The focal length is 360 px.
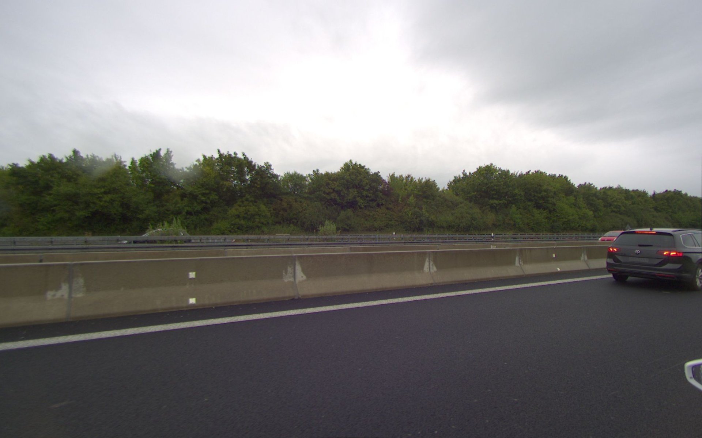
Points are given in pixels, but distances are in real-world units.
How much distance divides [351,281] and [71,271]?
4.74m

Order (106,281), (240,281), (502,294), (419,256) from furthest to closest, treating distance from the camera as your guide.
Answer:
(419,256), (502,294), (240,281), (106,281)

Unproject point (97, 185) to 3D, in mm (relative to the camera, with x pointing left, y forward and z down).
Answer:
(31137, 43734, -4192)

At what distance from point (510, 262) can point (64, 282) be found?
10.2m

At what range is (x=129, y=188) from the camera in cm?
4550

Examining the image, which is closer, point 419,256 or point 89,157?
point 419,256

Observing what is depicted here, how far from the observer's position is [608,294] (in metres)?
7.82

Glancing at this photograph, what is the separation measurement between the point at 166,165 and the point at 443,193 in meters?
47.0

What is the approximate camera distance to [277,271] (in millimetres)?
6924

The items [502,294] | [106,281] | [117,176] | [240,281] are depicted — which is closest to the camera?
[106,281]

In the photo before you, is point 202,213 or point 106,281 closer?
point 106,281

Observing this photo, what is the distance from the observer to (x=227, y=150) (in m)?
53.4

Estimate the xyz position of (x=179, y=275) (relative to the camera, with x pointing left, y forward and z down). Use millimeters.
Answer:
(2926, 6049, 873)

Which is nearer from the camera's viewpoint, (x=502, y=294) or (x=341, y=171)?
(x=502, y=294)

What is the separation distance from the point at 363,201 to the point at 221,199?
22162 millimetres

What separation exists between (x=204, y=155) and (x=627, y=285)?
55.1 m

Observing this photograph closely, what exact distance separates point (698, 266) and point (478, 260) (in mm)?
5281

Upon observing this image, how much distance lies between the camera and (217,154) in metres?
52.2

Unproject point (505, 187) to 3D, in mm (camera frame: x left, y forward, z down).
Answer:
(-30904, 73290, -6656)

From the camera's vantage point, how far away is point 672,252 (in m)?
8.10

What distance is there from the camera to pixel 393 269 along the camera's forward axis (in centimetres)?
829

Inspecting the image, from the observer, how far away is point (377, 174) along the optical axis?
61813 millimetres

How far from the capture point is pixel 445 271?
29.7 ft
